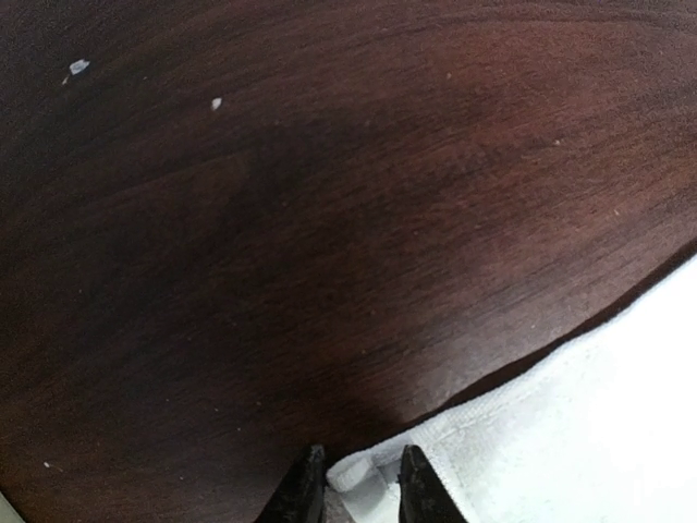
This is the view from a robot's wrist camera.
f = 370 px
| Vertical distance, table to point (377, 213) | 0.000 metres |
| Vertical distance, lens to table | 0.090 metres |
